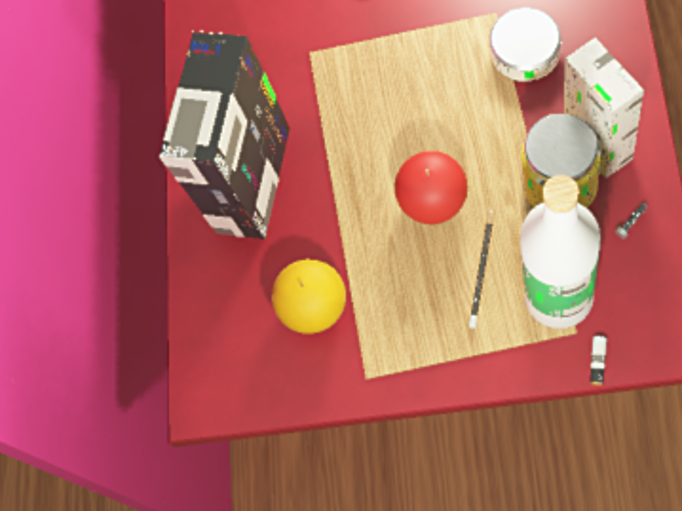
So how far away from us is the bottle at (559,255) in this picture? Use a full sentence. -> In this image, the depth of the bottle at (559,255) is roughly 1.10 m.
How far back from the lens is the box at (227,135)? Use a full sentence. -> The box at (227,135) sits 1.20 m from the camera.
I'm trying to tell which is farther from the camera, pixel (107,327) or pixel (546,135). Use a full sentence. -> Between pixel (107,327) and pixel (546,135), the more distant from the lens is pixel (107,327).
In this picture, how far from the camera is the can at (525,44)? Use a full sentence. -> In this image, the depth of the can at (525,44) is roughly 1.37 m.
